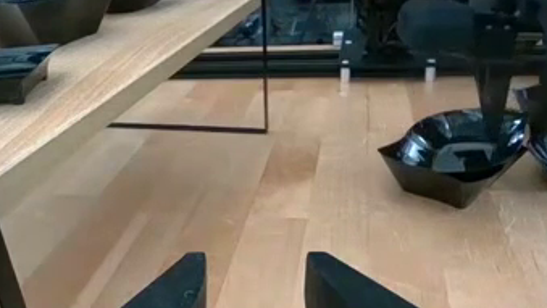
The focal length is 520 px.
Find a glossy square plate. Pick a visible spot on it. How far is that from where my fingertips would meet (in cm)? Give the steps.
Where the fingertips would meet: pixel (260, 277), depth ≈ 11.0 cm
Glossy square plate: pixel (449, 162), depth ≈ 41.0 cm
Ahead = object depth − fingertip depth = 41.0 − 11.0 = 30.0 cm
Right of the fingertips ≈ 17.7 cm
Down from the fingertips ≈ -3.8 cm
Distance = √(ahead² + right² + down²) = √(30.0² + 17.7² + (-3.8)²) = 35.0 cm
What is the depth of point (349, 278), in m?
0.092
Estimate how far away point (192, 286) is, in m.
0.087
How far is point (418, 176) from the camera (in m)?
0.405
